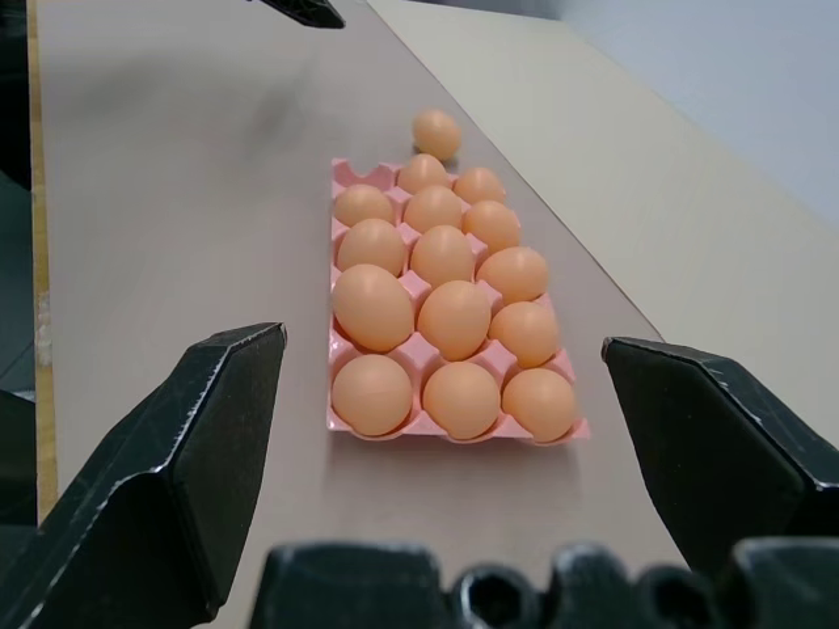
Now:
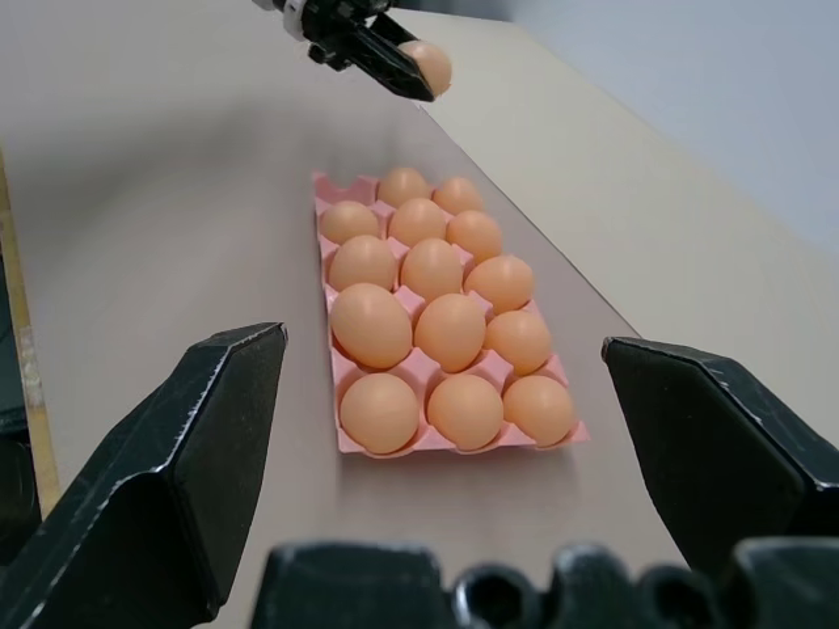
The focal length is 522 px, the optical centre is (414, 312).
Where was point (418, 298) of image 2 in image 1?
[424, 283]
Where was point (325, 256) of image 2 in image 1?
[335, 238]
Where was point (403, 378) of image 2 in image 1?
[398, 361]
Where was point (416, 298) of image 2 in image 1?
[421, 283]
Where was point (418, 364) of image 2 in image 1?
[416, 349]
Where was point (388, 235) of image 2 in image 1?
[402, 221]
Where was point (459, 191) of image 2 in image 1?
[480, 182]
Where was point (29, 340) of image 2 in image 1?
[46, 304]
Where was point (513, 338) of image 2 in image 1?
[517, 329]
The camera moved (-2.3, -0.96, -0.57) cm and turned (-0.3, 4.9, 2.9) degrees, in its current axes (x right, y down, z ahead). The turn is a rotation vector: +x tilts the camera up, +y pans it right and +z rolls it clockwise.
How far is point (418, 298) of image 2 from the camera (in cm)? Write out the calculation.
In image 1: (424, 283)
Lens distortion: small
With the camera's turn undone = (424, 283) rotated by (0.3, -4.9, -2.9) degrees = (378, 281)
Shift in x = 378 − 418 = -40 px
Pixels from centre = 378 − 414 = -36 px
Depth = (focal length × move right − pixels from centre × move ahead) / shift = (522 × (-2.3) − (-36) × (-0.57)) / (-40) = (-1200.6 − 20.52) / (-40) = -1221.12 / (-40) = 30.5 cm
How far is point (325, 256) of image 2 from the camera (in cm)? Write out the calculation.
In image 1: (335, 238)
Lens distortion: small
With the camera's turn undone = (335, 238) rotated by (0.3, -4.9, -2.9) degrees = (285, 239)
Shift in x = 285 − 325 = -40 px
Pixels from centre = 285 − 414 = -129 px
Depth = (focal length × move right − pixels from centre × move ahead) / shift = (522 × (-2.3) − (-129) × (-0.57)) / (-40) = (-1200.6 − 73.53) / (-40) = -1274.13 / (-40) = 31.9 cm
